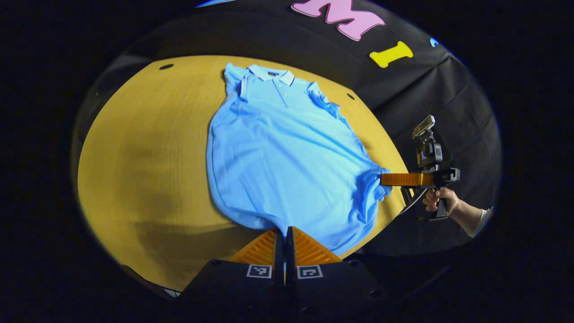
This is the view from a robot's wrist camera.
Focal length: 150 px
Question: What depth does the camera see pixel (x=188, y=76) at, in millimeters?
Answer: The depth is 246 mm.

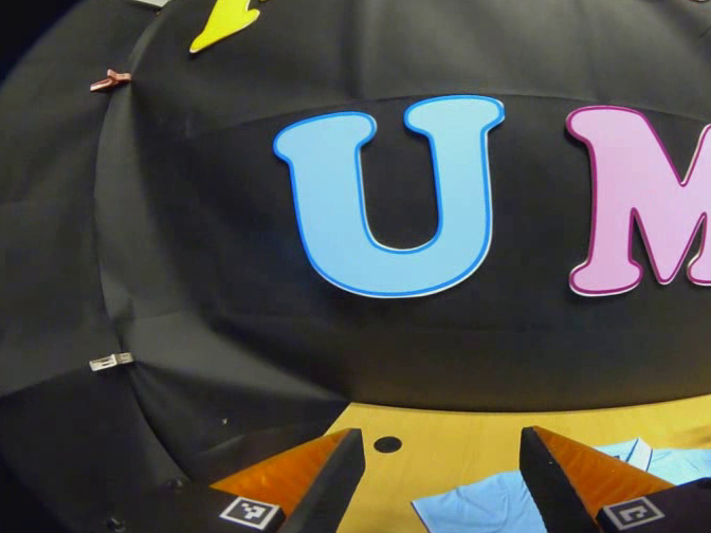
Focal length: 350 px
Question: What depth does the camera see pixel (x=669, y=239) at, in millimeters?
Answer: The depth is 319 mm.

